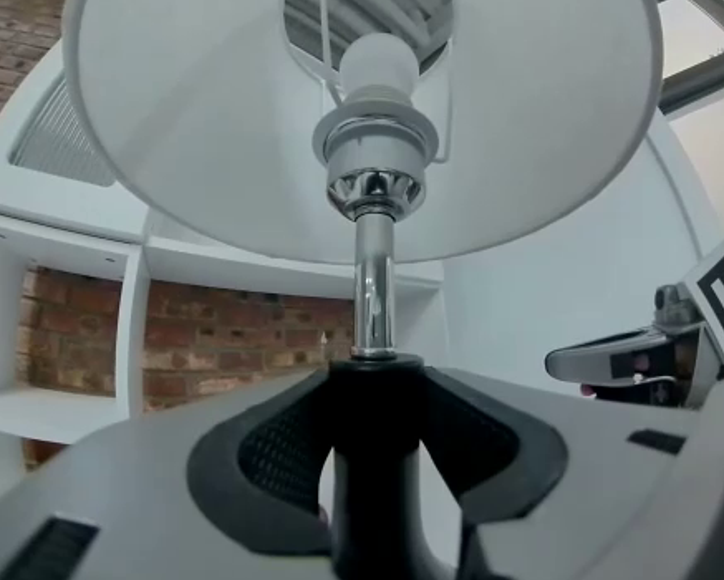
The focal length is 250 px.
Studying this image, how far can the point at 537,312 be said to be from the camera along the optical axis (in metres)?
0.78

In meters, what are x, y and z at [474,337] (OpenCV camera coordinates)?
(0.442, 0.198, 0.953)

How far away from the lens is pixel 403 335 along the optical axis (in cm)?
80.9

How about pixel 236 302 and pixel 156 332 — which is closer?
pixel 156 332

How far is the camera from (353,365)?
0.10 metres

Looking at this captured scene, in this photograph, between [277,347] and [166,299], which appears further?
[277,347]

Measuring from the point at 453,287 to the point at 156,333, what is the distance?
1017 mm

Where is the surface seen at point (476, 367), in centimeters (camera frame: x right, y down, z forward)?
(44.4, 31.5, 94.2)

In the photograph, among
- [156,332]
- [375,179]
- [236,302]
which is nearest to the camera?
[375,179]

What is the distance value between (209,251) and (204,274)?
4.65 inches

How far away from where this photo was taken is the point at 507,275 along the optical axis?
0.86 m

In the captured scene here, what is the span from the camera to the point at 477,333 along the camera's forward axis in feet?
3.09

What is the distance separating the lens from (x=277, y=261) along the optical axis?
393mm

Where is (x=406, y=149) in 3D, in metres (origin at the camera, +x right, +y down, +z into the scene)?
(0.020, -0.061, 0.097)

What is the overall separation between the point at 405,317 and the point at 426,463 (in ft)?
1.50

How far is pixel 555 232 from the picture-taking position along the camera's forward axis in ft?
2.37

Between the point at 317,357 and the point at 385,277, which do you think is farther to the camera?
the point at 317,357

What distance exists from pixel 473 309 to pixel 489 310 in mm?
70

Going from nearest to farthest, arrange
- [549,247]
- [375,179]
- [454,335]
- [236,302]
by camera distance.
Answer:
1. [375,179]
2. [236,302]
3. [549,247]
4. [454,335]

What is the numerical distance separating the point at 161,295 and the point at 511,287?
1072 mm

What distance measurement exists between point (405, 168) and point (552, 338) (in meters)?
0.92

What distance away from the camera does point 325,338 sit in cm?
78.1

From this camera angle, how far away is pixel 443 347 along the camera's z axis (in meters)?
0.70
